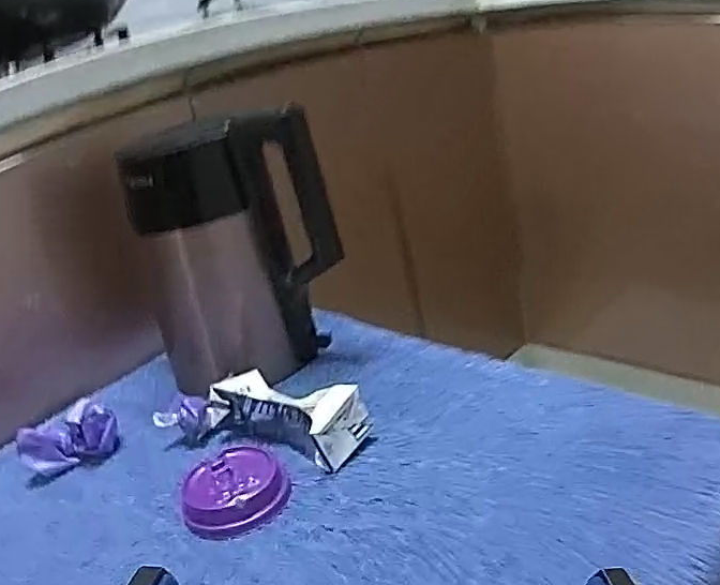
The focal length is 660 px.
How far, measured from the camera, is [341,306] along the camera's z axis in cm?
95.9

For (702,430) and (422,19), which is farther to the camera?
(422,19)

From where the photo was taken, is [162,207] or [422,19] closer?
[162,207]

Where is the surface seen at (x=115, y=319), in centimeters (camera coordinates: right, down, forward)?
(-26.9, 2.4, 69.6)

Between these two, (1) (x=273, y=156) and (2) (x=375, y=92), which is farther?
(2) (x=375, y=92)

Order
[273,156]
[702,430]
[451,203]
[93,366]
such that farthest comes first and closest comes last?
[451,203]
[93,366]
[273,156]
[702,430]

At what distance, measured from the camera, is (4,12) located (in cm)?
75.3

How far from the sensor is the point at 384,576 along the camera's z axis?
0.348m

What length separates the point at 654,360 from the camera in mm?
1116

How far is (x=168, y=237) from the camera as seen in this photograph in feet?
1.827

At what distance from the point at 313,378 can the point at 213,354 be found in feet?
0.307

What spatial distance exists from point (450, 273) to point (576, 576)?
0.830m

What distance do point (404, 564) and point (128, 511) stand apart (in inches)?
9.01

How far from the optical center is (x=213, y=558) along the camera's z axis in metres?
0.393

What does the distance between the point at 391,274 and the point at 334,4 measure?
0.418 metres

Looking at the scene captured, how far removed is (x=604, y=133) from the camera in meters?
1.024

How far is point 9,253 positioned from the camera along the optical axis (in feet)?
1.981

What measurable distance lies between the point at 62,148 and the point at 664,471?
62.3cm

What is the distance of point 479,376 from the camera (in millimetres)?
535

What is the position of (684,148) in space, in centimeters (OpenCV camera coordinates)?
(49.8, -24.2, 93.4)

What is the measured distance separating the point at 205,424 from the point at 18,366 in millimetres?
251

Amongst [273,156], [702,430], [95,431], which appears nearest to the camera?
[702,430]

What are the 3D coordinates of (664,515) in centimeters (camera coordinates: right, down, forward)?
(17.8, 12.5, 33.9)
